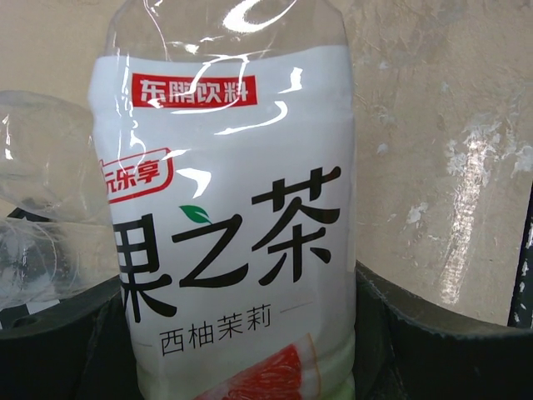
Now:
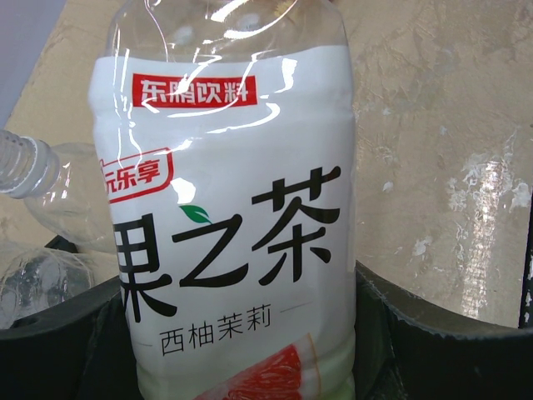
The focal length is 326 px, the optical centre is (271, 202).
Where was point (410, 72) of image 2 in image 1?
[412, 21]
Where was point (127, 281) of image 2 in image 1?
on the gripper
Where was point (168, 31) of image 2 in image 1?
moved
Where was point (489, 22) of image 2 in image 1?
out of view
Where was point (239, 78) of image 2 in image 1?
moved
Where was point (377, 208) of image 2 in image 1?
[370, 172]
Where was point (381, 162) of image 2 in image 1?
[375, 121]
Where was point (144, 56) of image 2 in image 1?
moved
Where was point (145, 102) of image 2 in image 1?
moved
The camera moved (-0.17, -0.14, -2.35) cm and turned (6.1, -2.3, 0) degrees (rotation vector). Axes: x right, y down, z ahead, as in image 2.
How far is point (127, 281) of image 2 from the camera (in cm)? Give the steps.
Match in image 1: it moves with the camera, so can't triangulate
Estimated depth ≈ 7.9 cm
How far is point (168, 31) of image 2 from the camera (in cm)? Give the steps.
Match in image 1: it moved, so can't triangulate
Estimated depth ≈ 7.2 cm
